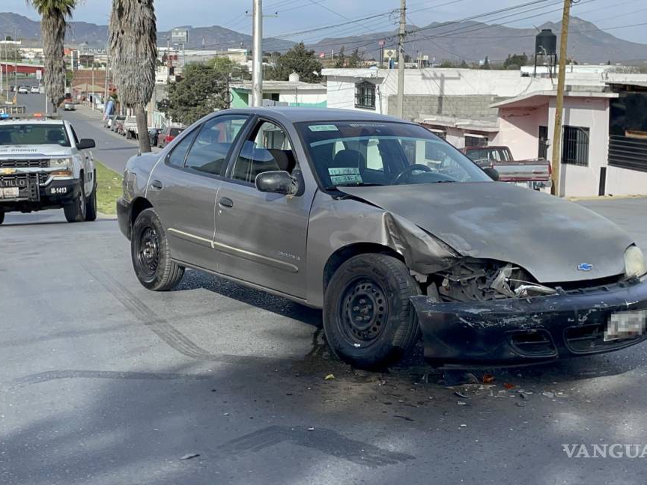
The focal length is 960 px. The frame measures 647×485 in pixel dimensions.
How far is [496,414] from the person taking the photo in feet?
17.0

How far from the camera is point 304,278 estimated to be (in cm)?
641

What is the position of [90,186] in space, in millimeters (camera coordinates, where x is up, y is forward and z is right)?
(951, 16300, -3962)

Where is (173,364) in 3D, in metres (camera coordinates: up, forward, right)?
(-0.79, 6.23, -0.98)

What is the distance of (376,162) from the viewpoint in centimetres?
680

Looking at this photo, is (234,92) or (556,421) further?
(234,92)

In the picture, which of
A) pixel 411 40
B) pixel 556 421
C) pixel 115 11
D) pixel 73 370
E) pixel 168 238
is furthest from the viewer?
pixel 411 40

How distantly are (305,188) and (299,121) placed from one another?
0.70m

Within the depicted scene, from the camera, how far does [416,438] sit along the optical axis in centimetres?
481

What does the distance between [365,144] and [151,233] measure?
2.43 meters

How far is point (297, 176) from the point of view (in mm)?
6563

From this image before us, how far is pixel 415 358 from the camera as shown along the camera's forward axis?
6.30 metres

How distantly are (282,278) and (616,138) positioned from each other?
2939cm

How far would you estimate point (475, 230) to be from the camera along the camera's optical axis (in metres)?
5.59

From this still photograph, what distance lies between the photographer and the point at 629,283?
18.8 feet

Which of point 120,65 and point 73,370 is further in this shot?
point 120,65

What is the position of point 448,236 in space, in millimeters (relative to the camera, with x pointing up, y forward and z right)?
(32, 5493, 722)

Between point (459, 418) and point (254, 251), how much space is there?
2.34 m

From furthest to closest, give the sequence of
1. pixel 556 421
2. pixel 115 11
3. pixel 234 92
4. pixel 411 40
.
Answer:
pixel 234 92, pixel 411 40, pixel 115 11, pixel 556 421

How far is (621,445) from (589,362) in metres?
1.51

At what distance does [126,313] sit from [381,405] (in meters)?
3.06

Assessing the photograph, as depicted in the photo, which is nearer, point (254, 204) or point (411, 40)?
point (254, 204)

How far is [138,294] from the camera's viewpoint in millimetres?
8406
